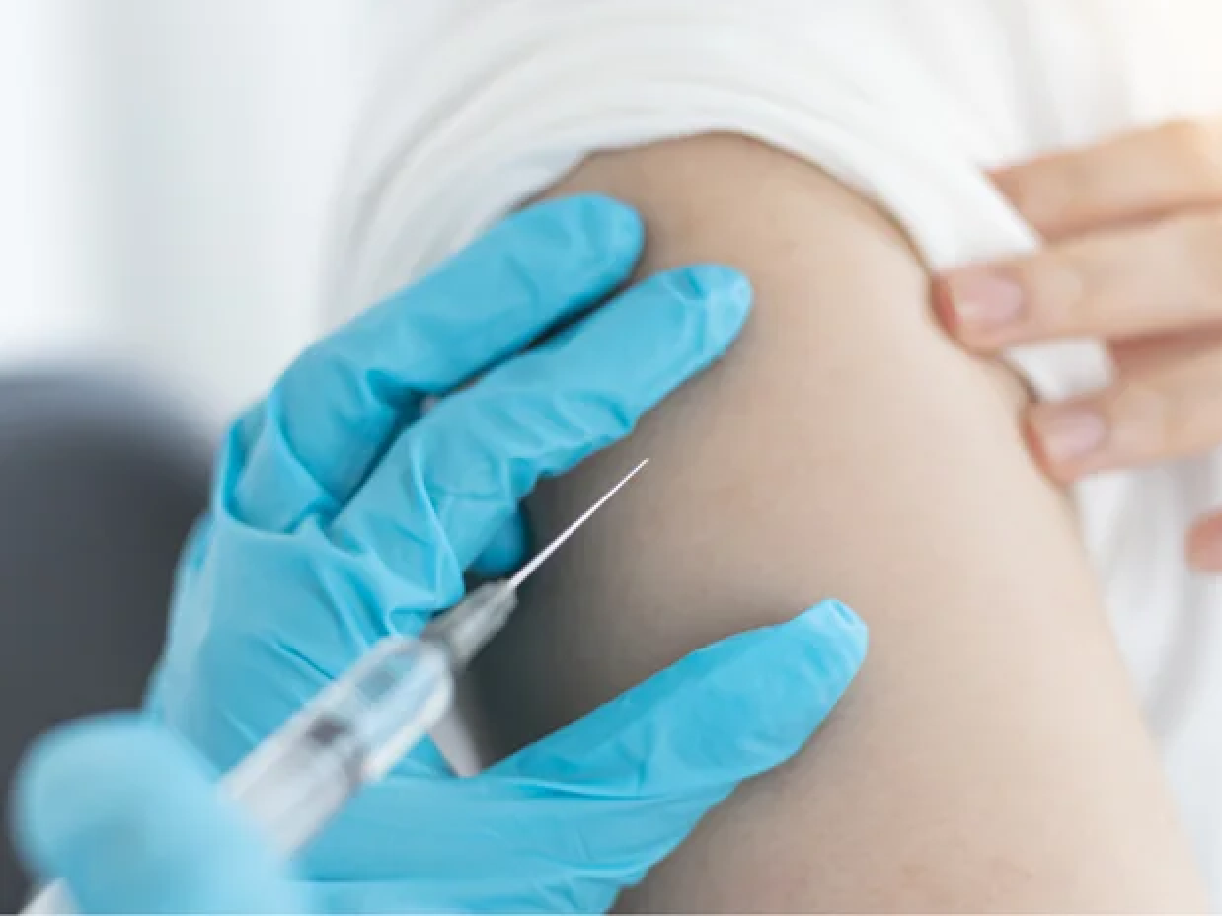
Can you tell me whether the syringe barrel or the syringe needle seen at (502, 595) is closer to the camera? the syringe barrel
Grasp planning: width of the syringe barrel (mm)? 13mm
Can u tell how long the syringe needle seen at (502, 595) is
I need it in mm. 40mm
